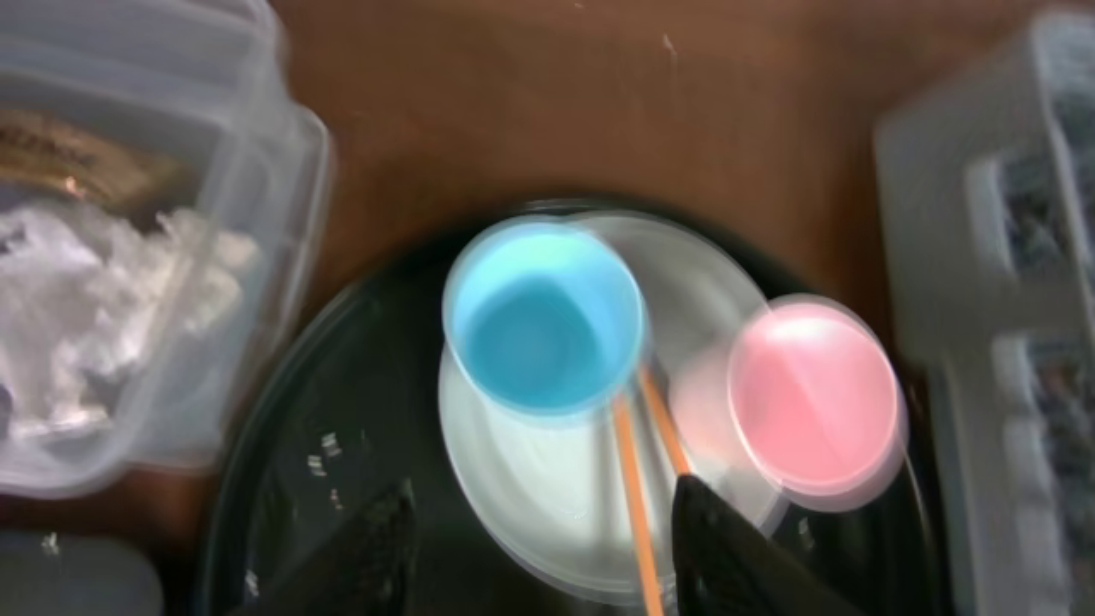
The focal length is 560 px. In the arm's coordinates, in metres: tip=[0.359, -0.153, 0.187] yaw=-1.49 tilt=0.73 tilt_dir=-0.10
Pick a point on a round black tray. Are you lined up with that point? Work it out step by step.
Round black tray: at (351, 390)
Going straight down, the gripper lands at: (485, 475)
Gap right in the picture ≈ -0.067 m
Gap up in the picture ≈ 0.041 m
Picture right, in the arm's axes = (cos(yaw), sin(yaw)) = (cos(-1.49), sin(-1.49)) = (0.081, -0.997)
Picture up, in the arm's axes = (-sin(yaw), cos(yaw)) = (0.997, 0.081)
Move = gap right · picture right + gap up · picture up = -0.067 · (0.081, -0.997) + 0.041 · (0.997, 0.081) = (0.035, 0.070) m
New position = tip + move = (0.359, -0.153) + (0.035, 0.070) = (0.394, -0.083) m
Length of the move = √(0.035² + 0.070²) = 0.078 m
Lined up (within 0.02 m)? 0.078 ≥ 0.02, so no
